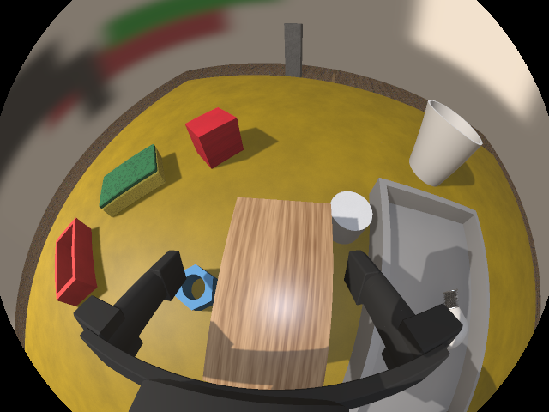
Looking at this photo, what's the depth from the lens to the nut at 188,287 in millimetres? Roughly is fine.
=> 126 mm
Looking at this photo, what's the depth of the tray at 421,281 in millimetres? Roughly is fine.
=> 118 mm
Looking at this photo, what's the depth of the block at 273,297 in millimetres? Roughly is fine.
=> 78 mm
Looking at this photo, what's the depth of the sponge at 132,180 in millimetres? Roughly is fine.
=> 167 mm
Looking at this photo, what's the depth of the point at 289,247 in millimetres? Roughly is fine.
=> 92 mm
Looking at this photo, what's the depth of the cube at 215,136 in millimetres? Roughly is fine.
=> 179 mm
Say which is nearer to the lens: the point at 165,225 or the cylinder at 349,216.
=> the cylinder at 349,216
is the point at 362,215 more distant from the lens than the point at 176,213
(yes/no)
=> no
